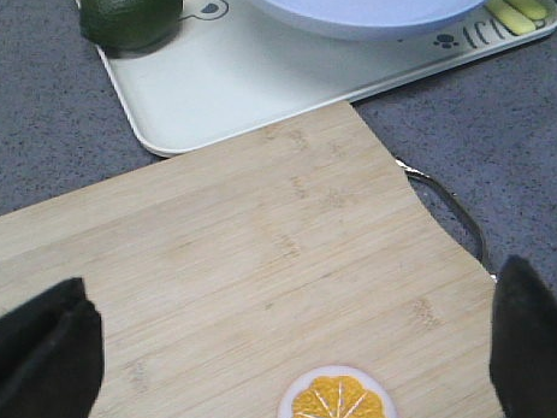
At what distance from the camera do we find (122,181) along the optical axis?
0.390 meters

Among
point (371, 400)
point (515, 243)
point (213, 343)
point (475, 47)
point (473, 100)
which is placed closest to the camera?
point (371, 400)

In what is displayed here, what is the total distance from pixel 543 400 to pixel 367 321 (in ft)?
0.775

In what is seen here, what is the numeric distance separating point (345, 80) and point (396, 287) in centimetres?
19.8

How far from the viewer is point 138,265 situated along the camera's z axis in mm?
350

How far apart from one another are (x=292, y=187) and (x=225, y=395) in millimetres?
140

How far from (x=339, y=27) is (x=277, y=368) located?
0.215 m

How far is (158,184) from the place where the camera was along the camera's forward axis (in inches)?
15.27

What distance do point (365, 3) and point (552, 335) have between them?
0.402 metres

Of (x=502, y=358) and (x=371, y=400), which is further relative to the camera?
(x=371, y=400)

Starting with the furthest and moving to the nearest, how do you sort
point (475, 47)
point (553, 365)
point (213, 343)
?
point (475, 47) → point (213, 343) → point (553, 365)

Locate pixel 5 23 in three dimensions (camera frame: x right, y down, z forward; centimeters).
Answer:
(-23.9, -16.3, 53.3)

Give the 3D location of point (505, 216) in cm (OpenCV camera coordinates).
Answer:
(14.9, 0.5, 38.1)

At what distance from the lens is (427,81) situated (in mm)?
467

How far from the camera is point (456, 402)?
29.2 cm

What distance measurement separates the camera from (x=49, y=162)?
0.425m

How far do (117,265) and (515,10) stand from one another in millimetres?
400

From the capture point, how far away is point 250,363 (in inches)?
12.21

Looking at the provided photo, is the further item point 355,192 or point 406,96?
point 406,96

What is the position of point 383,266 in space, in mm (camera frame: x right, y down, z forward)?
(61, 34, 343)

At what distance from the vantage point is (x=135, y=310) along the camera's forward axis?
33.2cm

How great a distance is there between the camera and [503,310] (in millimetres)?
102

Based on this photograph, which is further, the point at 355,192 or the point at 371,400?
the point at 355,192
